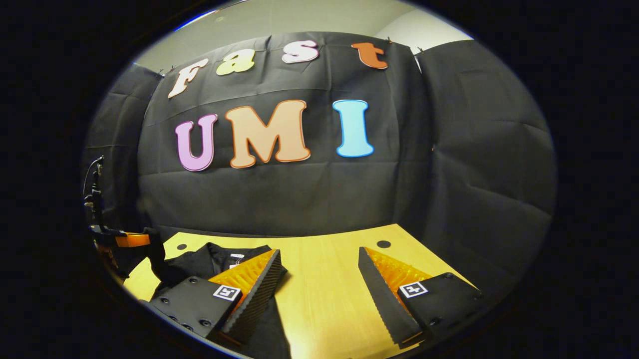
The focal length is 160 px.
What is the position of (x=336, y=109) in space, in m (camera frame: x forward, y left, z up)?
(0.624, -0.089, 0.424)

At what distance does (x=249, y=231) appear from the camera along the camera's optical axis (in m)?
0.72

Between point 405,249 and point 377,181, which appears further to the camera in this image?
point 377,181

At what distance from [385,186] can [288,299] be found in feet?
2.09

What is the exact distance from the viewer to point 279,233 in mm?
728

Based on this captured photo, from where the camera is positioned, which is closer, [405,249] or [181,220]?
[405,249]

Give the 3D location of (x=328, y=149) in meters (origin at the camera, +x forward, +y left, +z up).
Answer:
(0.662, -0.052, 0.218)

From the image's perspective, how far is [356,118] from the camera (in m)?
0.64

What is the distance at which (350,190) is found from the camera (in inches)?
27.50

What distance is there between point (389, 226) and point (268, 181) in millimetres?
595

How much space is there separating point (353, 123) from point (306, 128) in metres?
0.21

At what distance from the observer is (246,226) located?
71.5cm

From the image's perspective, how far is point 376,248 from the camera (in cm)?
54.0

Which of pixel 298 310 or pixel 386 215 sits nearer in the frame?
pixel 298 310

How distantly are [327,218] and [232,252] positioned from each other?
434mm

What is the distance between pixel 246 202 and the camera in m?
0.69

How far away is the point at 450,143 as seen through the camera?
0.58 metres

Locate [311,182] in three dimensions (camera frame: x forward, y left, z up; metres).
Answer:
(0.686, 0.019, 0.063)

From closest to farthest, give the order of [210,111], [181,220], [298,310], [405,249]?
[298,310] → [405,249] → [210,111] → [181,220]

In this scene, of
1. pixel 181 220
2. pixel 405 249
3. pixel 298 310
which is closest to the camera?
pixel 298 310

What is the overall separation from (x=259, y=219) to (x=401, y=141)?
766 millimetres

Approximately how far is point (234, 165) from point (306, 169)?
32.0 cm

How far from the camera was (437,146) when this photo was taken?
656 mm
